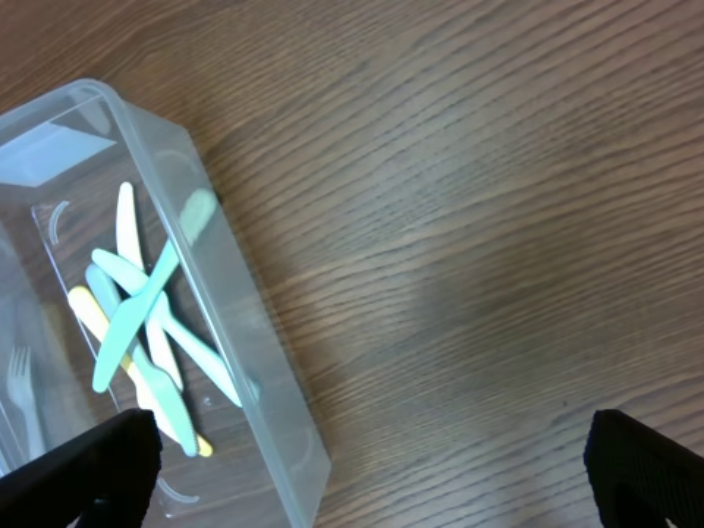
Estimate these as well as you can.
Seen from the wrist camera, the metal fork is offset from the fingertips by 0.274 m left.
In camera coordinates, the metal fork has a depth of 0.372 m.
